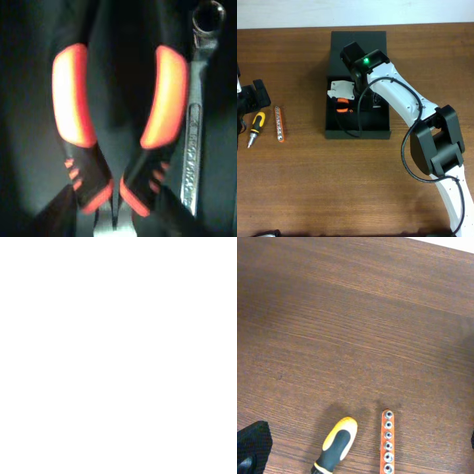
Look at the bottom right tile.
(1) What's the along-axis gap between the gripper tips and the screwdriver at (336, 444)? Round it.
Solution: 10 centimeters
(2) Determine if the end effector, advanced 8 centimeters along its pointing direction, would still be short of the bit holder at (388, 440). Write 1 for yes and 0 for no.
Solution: 1
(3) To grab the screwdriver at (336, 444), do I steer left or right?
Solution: left
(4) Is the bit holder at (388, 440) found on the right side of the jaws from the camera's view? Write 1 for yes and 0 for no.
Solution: 1
